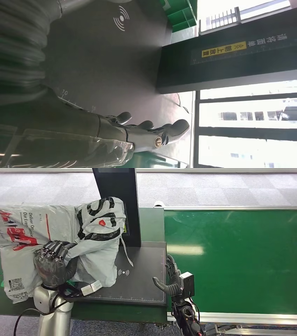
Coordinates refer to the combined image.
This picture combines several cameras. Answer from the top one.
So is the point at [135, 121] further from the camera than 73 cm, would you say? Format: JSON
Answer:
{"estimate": false}
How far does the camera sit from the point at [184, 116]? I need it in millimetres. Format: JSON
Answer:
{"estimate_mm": 612}
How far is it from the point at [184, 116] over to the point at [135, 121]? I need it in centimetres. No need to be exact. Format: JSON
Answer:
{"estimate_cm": 34}
